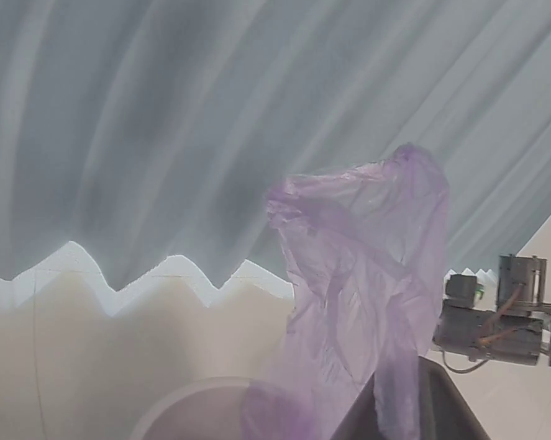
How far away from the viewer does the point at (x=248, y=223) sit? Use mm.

roughly 634 mm

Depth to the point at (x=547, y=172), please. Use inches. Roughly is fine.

roughly 40 in

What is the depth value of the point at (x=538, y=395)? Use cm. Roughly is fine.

roughly 86 cm

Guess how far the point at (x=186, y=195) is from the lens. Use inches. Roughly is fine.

roughly 24 in

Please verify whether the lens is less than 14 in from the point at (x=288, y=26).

no

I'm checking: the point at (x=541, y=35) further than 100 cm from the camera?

no

